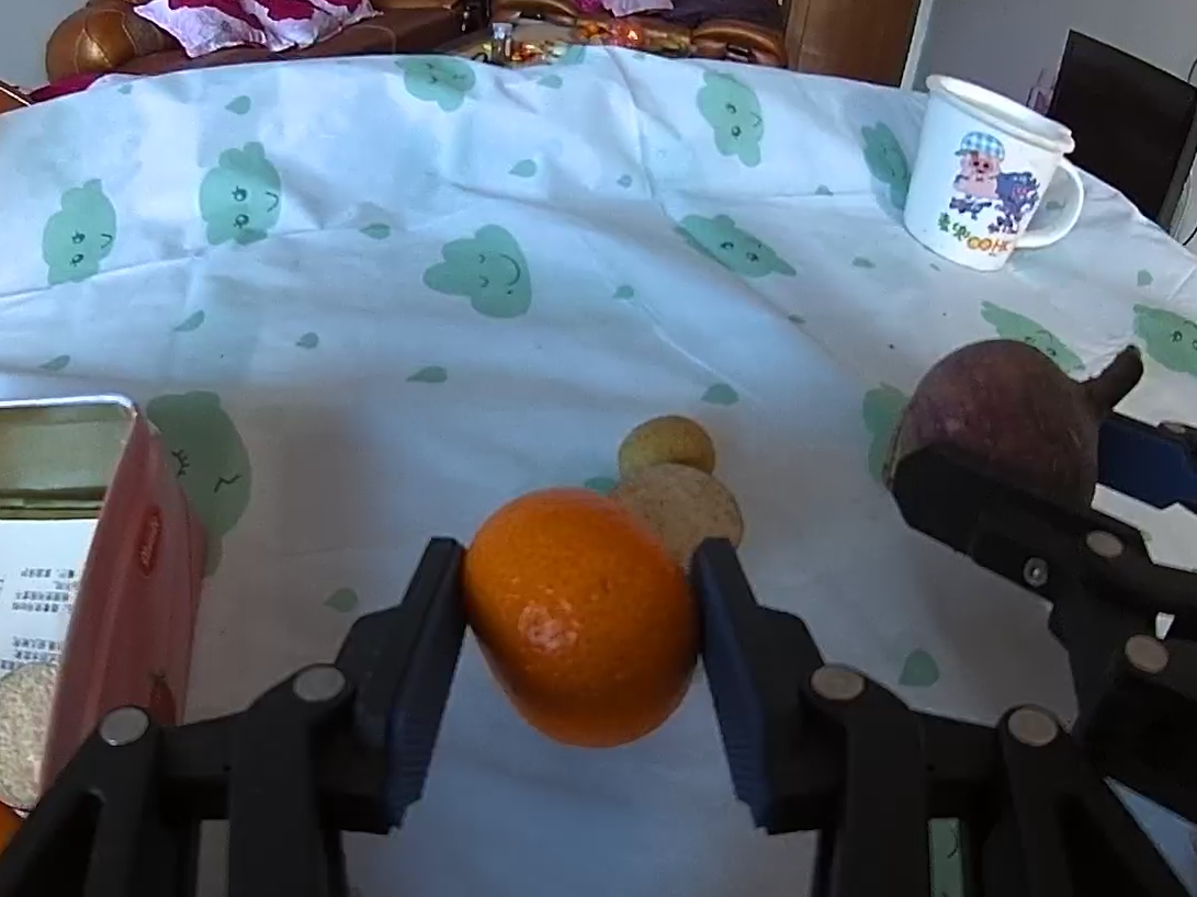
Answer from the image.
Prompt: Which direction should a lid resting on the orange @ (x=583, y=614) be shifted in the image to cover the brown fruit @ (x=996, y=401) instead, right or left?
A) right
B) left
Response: A

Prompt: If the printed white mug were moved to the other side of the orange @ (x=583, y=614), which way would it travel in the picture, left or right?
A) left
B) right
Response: A

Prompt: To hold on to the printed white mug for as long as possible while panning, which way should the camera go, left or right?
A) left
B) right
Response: B

